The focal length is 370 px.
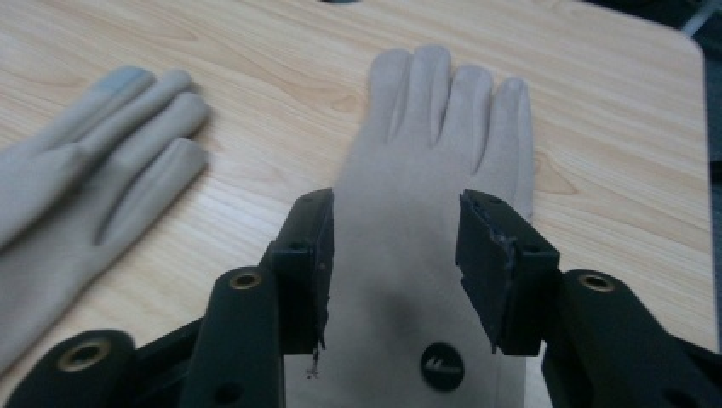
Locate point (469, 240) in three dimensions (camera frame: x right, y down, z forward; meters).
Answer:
(0.028, 0.010, 0.095)

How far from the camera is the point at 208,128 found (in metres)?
0.187

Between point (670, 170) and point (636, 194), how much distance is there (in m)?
0.031

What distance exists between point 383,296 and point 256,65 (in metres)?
0.158

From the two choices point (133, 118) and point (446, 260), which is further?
point (133, 118)

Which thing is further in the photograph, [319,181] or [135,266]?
[319,181]

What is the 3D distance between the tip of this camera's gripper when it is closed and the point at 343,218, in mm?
40

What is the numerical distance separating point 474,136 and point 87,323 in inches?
6.76

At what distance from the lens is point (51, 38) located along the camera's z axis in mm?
216

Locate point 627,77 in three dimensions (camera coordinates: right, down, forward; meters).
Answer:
(0.170, -0.081, 0.234)

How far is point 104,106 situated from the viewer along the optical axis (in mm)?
170

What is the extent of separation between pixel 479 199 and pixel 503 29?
0.209m

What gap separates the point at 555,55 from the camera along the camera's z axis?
0.241 m

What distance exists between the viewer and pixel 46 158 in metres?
0.142

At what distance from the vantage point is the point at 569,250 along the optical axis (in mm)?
163

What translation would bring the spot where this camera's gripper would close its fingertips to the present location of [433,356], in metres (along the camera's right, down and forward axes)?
(0.015, 0.044, 0.009)

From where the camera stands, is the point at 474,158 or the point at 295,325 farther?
the point at 474,158

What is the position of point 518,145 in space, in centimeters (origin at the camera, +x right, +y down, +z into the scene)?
(7.2, -2.6, 16.7)

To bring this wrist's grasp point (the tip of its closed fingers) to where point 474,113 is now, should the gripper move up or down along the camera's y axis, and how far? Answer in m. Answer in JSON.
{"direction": "up", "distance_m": 0.050}

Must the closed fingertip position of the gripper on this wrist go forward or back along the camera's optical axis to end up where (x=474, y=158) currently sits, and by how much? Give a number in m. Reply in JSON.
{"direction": "forward", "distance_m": 0.049}

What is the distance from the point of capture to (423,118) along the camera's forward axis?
6.86 inches

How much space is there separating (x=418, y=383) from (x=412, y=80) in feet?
0.470

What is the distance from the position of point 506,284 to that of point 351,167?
3.88 inches

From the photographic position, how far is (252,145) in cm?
18.3

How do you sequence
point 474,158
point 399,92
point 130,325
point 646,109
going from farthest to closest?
1. point 646,109
2. point 399,92
3. point 474,158
4. point 130,325

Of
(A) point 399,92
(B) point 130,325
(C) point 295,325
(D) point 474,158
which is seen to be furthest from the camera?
(A) point 399,92

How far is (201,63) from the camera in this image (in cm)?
21.3
